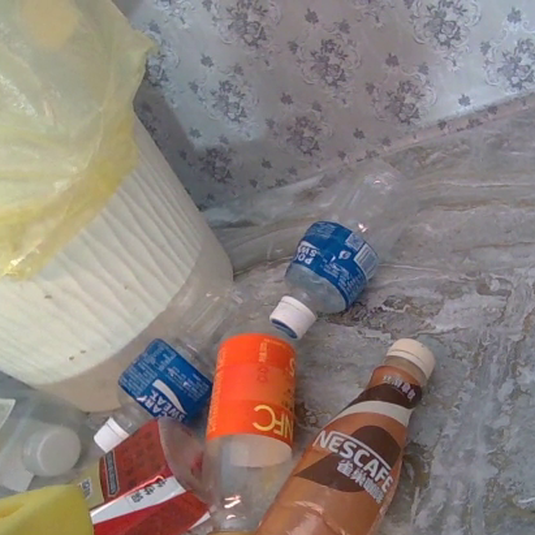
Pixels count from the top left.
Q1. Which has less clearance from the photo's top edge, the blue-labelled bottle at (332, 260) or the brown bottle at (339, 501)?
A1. the blue-labelled bottle

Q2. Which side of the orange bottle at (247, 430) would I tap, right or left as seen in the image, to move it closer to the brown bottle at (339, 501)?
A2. left

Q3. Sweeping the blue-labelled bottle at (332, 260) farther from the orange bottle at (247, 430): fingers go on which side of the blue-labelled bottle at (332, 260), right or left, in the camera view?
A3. left

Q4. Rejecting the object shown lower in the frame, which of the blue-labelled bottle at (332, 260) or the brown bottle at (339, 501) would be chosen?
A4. the blue-labelled bottle

